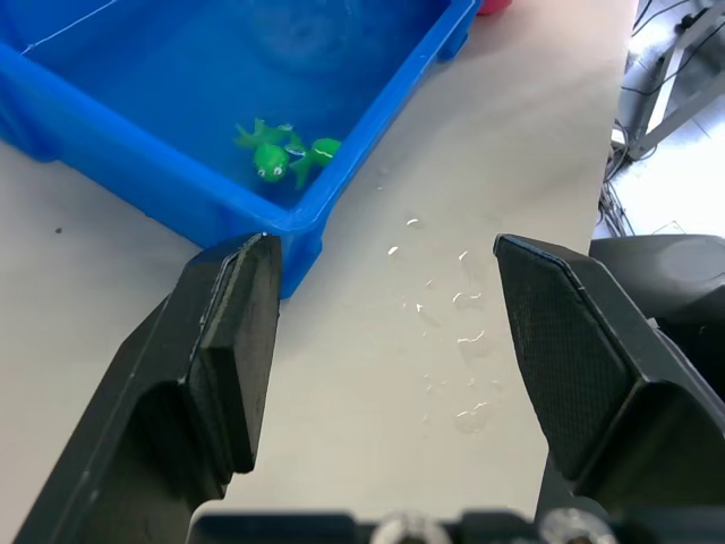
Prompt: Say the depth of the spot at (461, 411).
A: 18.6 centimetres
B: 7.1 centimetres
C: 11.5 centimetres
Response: A

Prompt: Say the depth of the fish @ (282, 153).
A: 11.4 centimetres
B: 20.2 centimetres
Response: B

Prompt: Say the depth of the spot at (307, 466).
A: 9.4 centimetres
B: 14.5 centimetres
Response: B

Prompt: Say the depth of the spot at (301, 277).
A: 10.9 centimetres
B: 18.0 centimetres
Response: B

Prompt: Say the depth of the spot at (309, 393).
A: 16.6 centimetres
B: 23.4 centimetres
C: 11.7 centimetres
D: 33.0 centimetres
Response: A

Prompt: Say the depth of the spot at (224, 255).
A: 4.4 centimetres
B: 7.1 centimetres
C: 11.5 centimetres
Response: B

